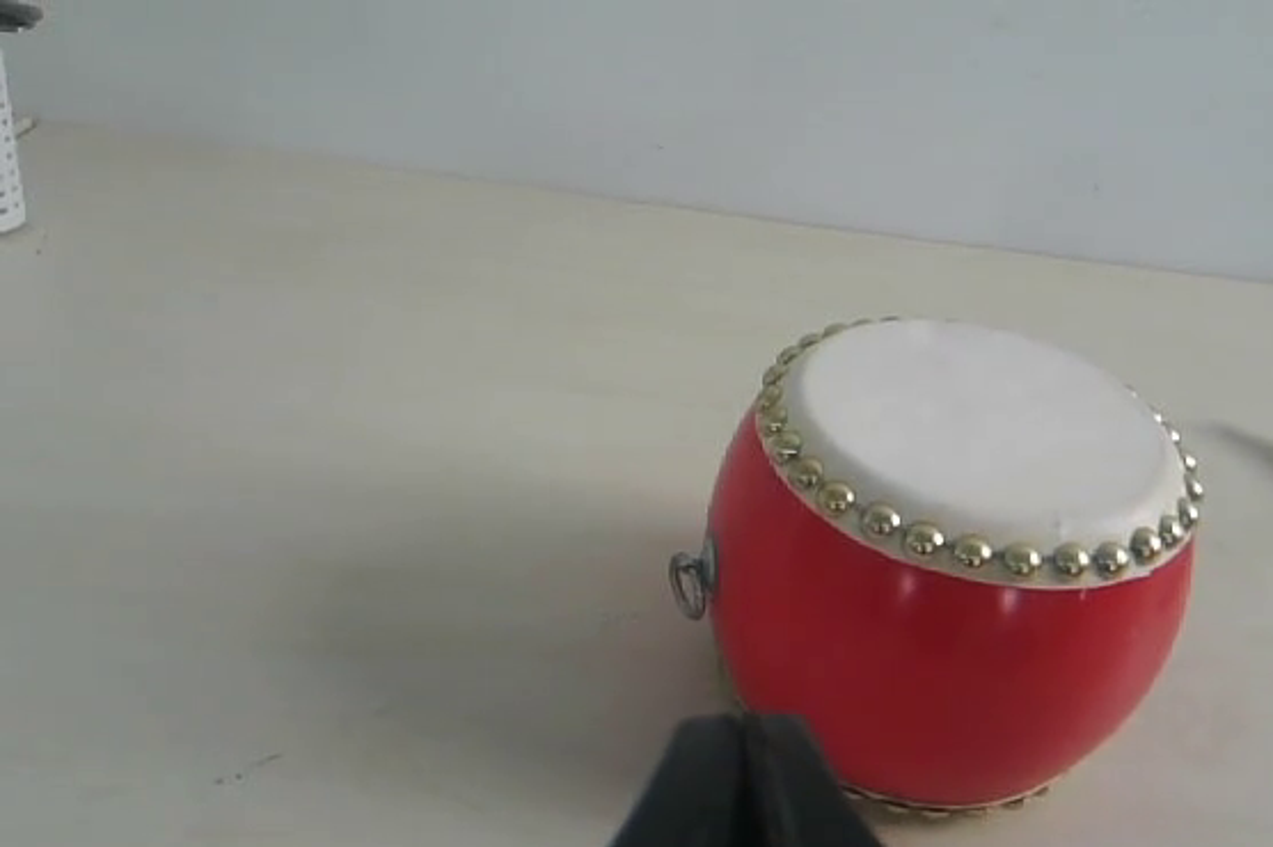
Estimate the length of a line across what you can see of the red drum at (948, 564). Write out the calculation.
Physical size ≈ 13.0 cm
Opposite edges: (727, 456), (1158, 668)
Apparent size = √((1158 - 727)² + (668 - 456)²) = 480 px
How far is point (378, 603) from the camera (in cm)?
36.8
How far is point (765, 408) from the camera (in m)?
0.308
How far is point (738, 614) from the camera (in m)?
0.313
